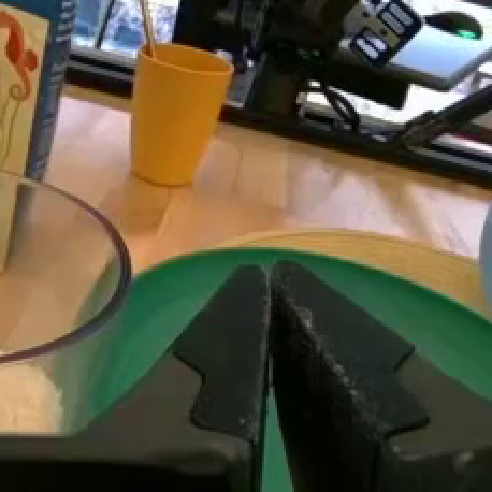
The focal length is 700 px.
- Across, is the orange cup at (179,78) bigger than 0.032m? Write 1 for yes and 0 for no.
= 1
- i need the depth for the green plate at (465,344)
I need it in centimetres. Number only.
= 40
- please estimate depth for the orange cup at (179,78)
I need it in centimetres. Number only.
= 54
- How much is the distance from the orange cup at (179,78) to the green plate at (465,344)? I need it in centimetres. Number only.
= 28
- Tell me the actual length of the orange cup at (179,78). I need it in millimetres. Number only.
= 118
